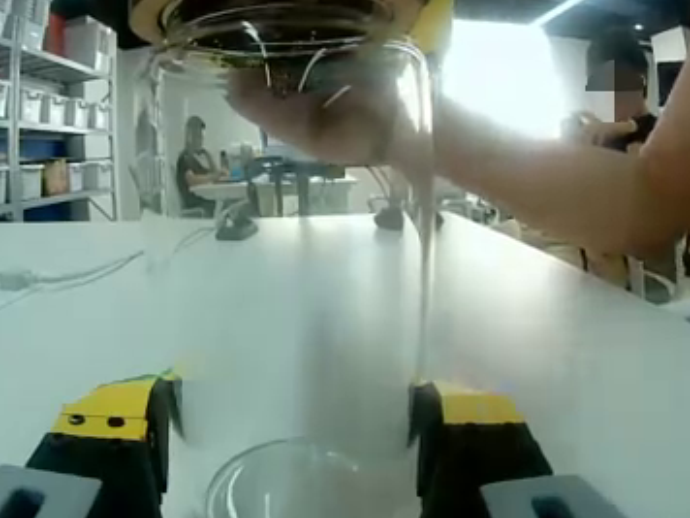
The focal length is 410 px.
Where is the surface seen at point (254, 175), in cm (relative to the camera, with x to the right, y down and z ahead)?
(-1.9, -1.8, 8.6)

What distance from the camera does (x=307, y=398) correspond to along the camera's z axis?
0.098 metres

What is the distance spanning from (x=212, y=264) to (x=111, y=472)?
52 mm

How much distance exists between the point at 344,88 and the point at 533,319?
10.33 inches

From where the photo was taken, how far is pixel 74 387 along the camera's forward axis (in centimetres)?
18.3

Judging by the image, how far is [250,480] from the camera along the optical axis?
0.332ft

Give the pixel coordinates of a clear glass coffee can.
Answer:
[297,323]

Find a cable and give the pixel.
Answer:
(78,276)

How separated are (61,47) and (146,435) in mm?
3999

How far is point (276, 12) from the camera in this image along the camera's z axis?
7.5cm

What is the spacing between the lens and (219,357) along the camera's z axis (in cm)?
9.6

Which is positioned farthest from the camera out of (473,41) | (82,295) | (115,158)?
(473,41)

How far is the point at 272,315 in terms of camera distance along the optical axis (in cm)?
9.4

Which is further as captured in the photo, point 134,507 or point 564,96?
point 564,96

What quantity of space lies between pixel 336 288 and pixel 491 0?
4.977 meters

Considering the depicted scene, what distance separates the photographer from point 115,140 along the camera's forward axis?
3.241m

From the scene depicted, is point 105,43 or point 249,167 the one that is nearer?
point 249,167

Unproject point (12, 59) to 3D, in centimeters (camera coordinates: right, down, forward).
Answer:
(-206.6, -123.2, 171.8)

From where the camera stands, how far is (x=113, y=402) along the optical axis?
86mm
